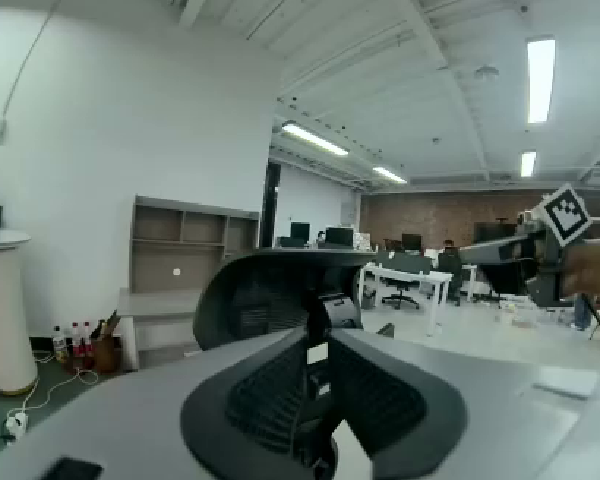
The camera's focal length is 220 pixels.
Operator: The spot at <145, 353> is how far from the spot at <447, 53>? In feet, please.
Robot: 11.3 ft
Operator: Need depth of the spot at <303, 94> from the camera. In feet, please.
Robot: 8.4 ft
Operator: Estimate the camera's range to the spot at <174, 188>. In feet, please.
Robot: 4.8 ft
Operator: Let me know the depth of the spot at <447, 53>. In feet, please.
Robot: 4.5 ft
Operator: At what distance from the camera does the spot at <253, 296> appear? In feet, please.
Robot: 1.1 ft
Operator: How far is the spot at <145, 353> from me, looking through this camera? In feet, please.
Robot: 4.2 ft
